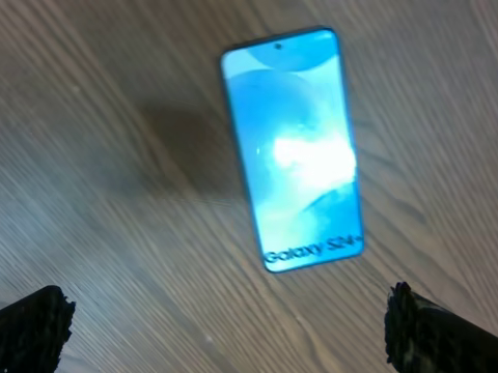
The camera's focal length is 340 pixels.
- Compared with the jaws, is the phone at x=283, y=70 on the left or the right?
- right
- From the gripper's perspective, how far above or below its aim is the phone at x=283, y=70?
- 4.5 cm up
- depth of the phone at x=283, y=70
- 21.0 cm
